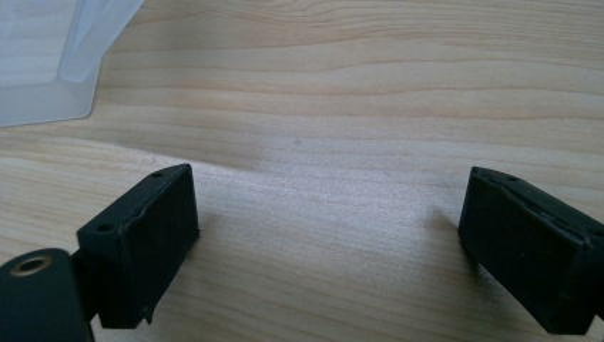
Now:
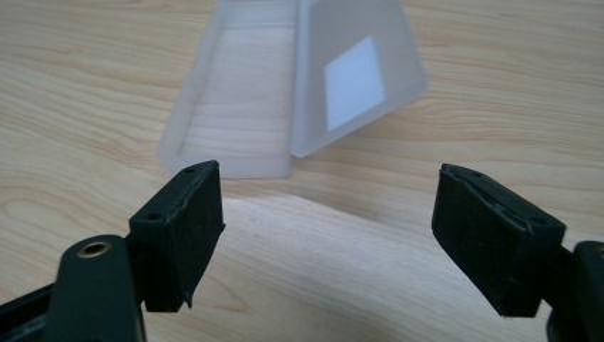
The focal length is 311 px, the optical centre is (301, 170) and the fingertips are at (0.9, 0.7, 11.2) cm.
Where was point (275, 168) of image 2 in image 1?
[64, 106]
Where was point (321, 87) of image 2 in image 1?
out of view
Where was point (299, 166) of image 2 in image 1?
[106, 99]
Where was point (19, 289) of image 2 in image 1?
out of view
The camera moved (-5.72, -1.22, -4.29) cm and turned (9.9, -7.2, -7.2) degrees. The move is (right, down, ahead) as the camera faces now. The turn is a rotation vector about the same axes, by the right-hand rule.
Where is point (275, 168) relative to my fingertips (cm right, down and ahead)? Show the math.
Match in image 1: (64, 106)
Lens distortion: small
Without the rotation = (64, 106) rotated by (-9.9, 7.2, 7.2) degrees = (131, 140)
Disparity in x = 131 − 275 = -144 px
Pixels from centre = 131 − 301 = -170 px
Depth = (focal length × move right − pixels from centre × move ahead) ÷ disparity = (311 × (-5.72) − (-170) × (-4.29)) ÷ (-144) = (-1778.92 − 729.3) ÷ (-144) = -2508.22 ÷ (-144) = 17.4 cm
Right of the camera = (x − centre x) × depth ÷ focal length = (275 − 301) × 17.4 ÷ 311 = -1.5 cm
Down from the camera = (y − centre y) × depth ÷ focal length = (168 − 170) × 17.4 ÷ 311 = -0.1 cm
From the fingertips = (right, down, depth) − fingertips = (-1.5, -0.1, 17.4) − (0.9, 0.7, 11.2) = (-2.4, -0.8, 6.2) cm
Would closing now pinch that exact spot? no
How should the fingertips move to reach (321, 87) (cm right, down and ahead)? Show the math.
Match in image 1: out of view, so can't triangulate
Depth by eye ≈ 18.2 cm
Right of the camera = (x − centre x) × depth ÷ focal length = (321 − 301) × 18.2 ÷ 311 = 1.2 cm
Down from the camera = (y − centre y) × depth ÷ focal length = (87 − 170) × 18.2 ÷ 311 = -4.9 cm
From the fingertips = (right, down, depth) − fingertips = (1.2, -4.9, 18.2) − (0.9, 0.7, 11.2) = (0.3, -5.6, 7.0) cm
Would closing now pinch that exact spot? no
